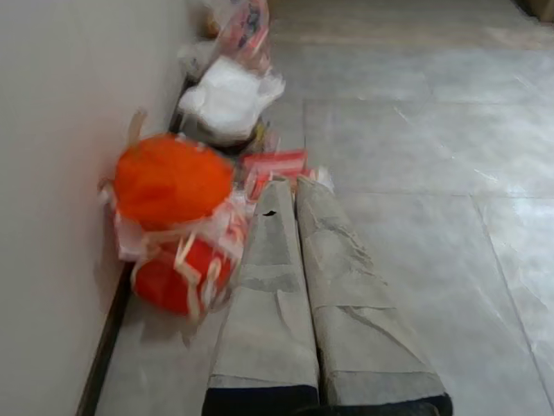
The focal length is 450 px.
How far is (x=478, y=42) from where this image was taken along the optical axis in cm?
169.4

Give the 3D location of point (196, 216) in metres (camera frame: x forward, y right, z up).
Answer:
(0.716, -0.129, -0.014)

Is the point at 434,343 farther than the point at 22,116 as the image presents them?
Yes

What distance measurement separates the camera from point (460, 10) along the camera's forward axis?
1.898 meters

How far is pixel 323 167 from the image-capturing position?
1.100m

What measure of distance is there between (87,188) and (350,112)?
87.1 cm

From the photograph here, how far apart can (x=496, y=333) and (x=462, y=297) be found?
89 mm

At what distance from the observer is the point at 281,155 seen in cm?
110.7

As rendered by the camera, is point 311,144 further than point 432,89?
No

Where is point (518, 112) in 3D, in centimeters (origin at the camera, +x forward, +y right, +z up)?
(137.8, 71.2, 28.0)

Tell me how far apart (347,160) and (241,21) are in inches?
21.94

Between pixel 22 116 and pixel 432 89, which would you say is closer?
pixel 22 116

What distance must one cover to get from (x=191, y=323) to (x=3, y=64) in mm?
549

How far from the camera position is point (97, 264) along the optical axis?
0.769 metres

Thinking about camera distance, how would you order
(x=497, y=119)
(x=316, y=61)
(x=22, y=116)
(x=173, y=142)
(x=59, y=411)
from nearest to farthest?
1. (x=22, y=116)
2. (x=59, y=411)
3. (x=173, y=142)
4. (x=497, y=119)
5. (x=316, y=61)

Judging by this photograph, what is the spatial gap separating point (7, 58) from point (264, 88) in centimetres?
78.1

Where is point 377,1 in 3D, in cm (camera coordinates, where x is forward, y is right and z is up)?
(197.2, 42.6, 88.2)

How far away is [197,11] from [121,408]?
3.838ft

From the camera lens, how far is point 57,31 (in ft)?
1.986

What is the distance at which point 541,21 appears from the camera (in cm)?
181.3

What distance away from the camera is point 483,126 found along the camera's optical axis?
1.325 meters

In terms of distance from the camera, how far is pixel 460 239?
102.2 centimetres

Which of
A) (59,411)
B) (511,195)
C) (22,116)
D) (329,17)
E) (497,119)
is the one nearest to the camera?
(22,116)
